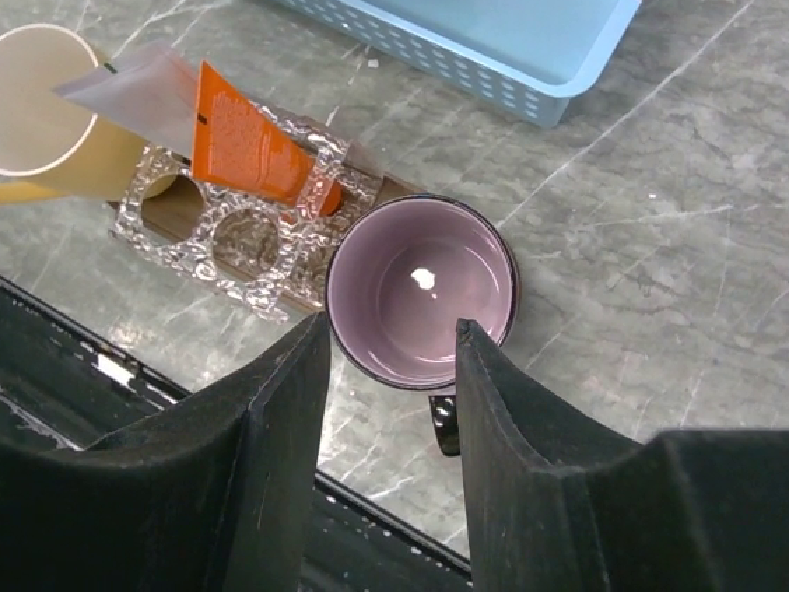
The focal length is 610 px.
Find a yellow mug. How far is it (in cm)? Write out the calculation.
Position in the image: (37, 137)
Endpoints: (41, 24), (41, 199)
Apparent size = 199 - 24 = 175 px
True size ≈ 10.1 cm
Depth = focal length * true size / apparent size = 610 * 10.1 / 175 = 35.2 cm
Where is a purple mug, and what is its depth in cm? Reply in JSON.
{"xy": [424, 263], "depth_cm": 35.9}
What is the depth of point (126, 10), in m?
0.450
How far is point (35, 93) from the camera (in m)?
0.337
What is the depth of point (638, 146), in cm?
38.0
